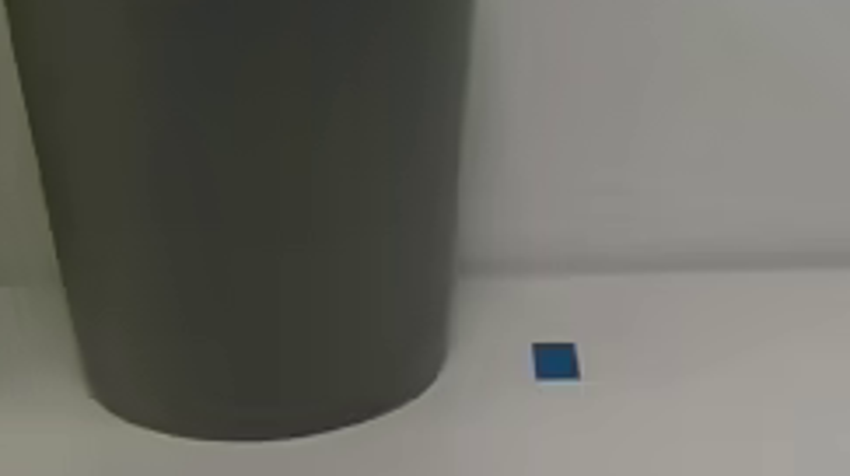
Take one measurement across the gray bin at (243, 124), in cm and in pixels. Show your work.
Actual size ≈ 16.7 cm
Edge pixels: (32, 140), (462, 116)
Apparent size = √((462 − 32)² + (140 − 116)²) = 431 px
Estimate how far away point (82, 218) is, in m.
0.523
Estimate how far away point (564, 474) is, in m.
0.502
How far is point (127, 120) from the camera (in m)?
0.490
